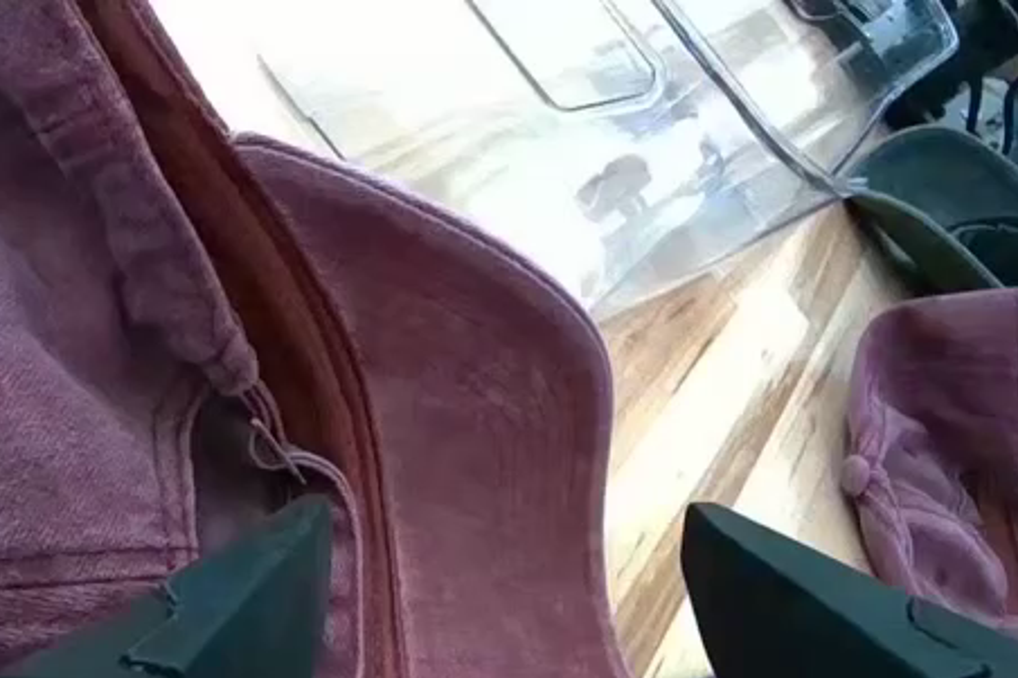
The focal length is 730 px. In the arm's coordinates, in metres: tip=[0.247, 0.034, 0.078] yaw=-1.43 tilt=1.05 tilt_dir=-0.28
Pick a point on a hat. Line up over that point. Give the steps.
Hat: pixel (978, 471)
Where the gripper would land: (293, 658)
Gap right in the picture ≈ 0.337 m
Gap up in the picture ≈ 0.128 m
Picture right, in the arm's axes = (cos(yaw), sin(yaw)) = (cos(-1.43), sin(-1.43)) = (0.140, -0.990)
Picture up, in the arm's axes = (-sin(yaw), cos(yaw)) = (0.990, 0.140)
Move = gap right * picture right + gap up * picture up = 0.337 * (0.140, -0.990) + 0.128 * (0.990, 0.140) = (0.174, -0.316) m
Target = tip + move = (0.247, 0.034) + (0.174, -0.316) = (0.421, -0.282) m
Distance to move = sqrt(0.174^2 + (-0.316)^2) = 0.361 m
Lined up to begin with (within 0.02 m)? 0.361 >= 0.02, so no
